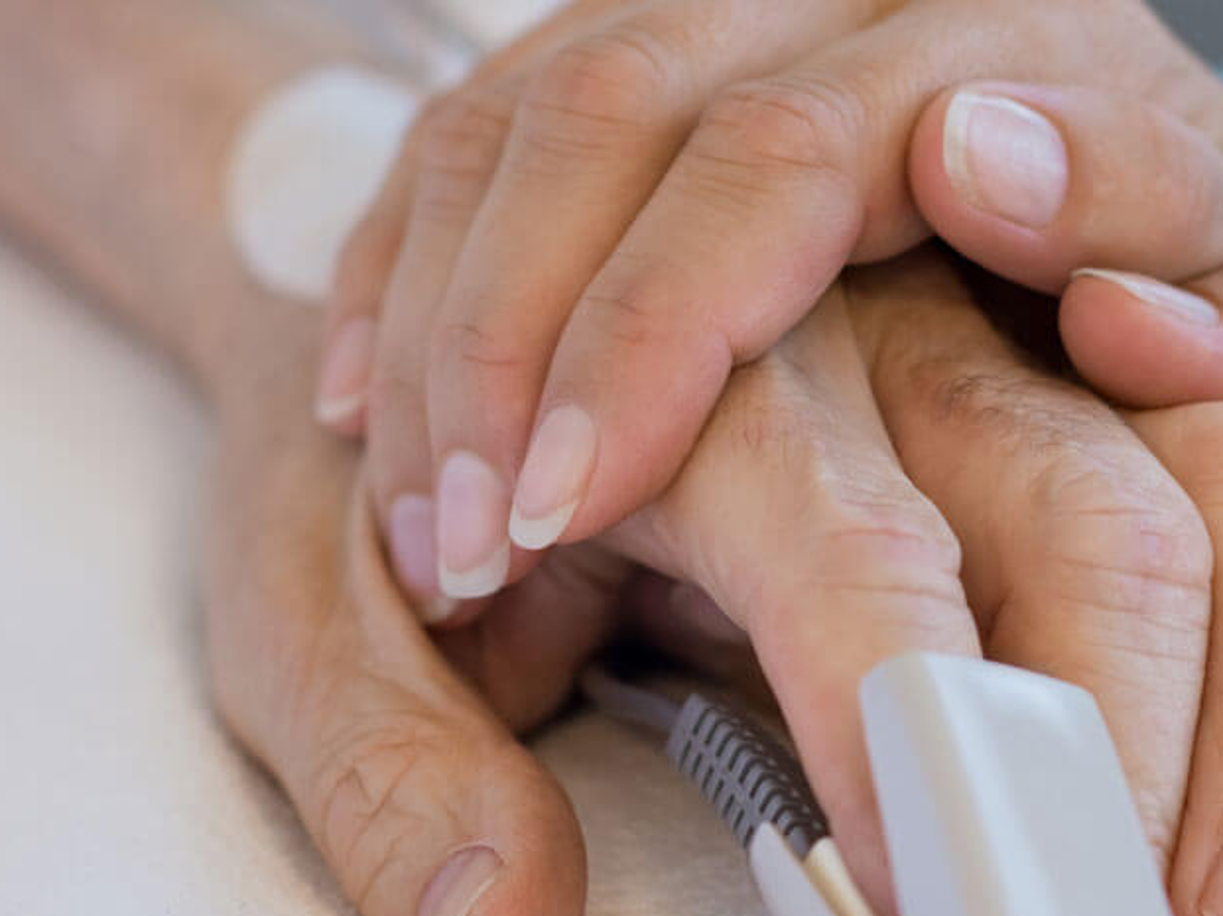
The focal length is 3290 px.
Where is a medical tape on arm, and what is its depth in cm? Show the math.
Location: (314, 172)
Edge pixels: (255, 280), (367, 69)
Span in pixels = √((367 - 255)² + (280 - 69)²) = 239 px
Real span ≈ 2.6 cm
Distance from the camera = focal length · real span / span in pixels = 3290 · 2.6 / 239 = 35.8 cm
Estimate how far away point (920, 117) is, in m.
0.289
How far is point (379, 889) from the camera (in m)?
0.270
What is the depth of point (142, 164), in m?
0.381
